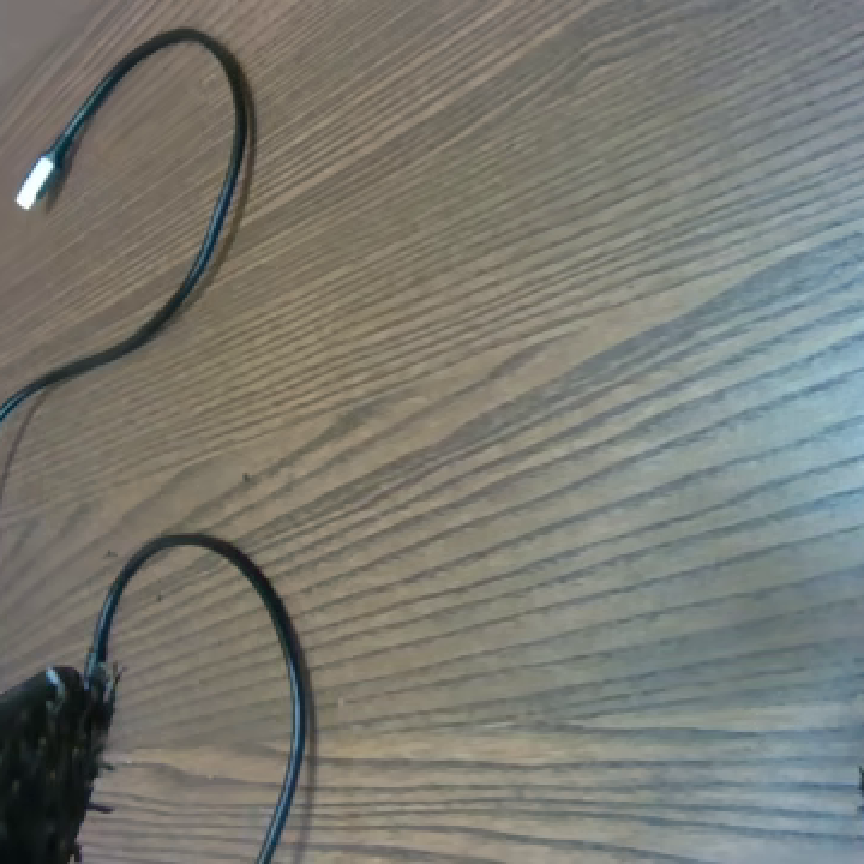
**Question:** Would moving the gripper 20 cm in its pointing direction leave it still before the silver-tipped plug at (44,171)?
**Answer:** yes

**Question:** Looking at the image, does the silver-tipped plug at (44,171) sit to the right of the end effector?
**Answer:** no

